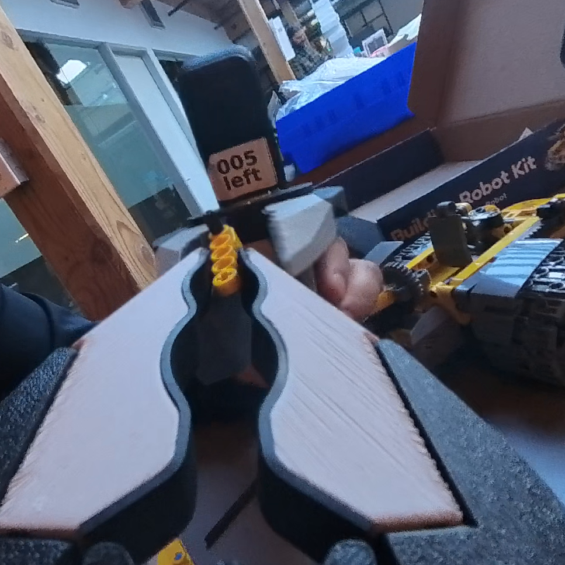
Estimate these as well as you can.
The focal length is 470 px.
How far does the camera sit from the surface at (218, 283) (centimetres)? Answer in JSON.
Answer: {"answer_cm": 12.9}
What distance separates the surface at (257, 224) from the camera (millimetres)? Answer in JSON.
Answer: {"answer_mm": 247}
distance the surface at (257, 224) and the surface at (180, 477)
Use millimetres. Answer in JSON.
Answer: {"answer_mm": 188}
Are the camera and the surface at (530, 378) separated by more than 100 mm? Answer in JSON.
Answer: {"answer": true}
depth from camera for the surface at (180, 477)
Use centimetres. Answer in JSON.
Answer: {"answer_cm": 6.8}
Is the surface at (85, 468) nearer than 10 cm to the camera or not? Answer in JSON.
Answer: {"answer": true}
